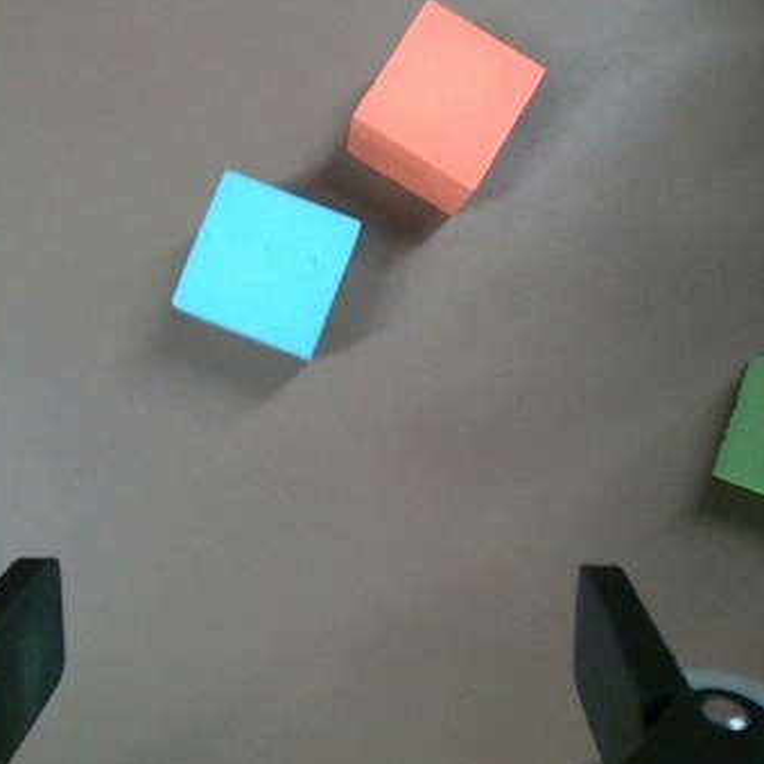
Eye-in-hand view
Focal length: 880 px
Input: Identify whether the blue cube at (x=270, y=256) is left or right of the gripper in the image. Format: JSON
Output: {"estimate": "left"}
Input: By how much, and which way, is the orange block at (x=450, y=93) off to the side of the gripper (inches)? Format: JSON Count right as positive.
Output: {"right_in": 1.6}
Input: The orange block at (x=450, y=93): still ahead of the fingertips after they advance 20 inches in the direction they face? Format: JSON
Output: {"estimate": false}
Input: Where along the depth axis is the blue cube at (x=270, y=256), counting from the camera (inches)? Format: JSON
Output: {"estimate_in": 13.9}
